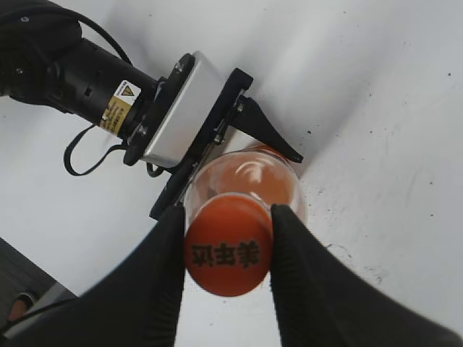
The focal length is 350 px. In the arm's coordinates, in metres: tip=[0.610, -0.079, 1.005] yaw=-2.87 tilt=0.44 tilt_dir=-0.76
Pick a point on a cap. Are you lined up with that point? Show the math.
Cap: at (228, 244)
Going straight down, the gripper lands at: (229, 234)
Error right in the image ≈ 0.004 m
Error up in the image ≈ 0.002 m
Image right, in the arm's axes = (cos(yaw), sin(yaw)) = (cos(-2.87), sin(-2.87)) = (-0.963, -0.268)
Image up, in the arm's axes = (-sin(yaw), cos(yaw)) = (0.268, -0.963)
Move = error right * image right + error up * image up = 0.004 * (-0.963, -0.268) + 0.002 * (0.268, -0.963) = (-0.003, -0.003) m
Target = tip + move = (0.610, -0.079) + (-0.003, -0.003) = (0.607, -0.082) m
Length of the move = sqrt((-0.003)^2 + (-0.003)^2) = 0.004 m
Lined up (within 0.02 m)? 0.004 < 0.02, so yes
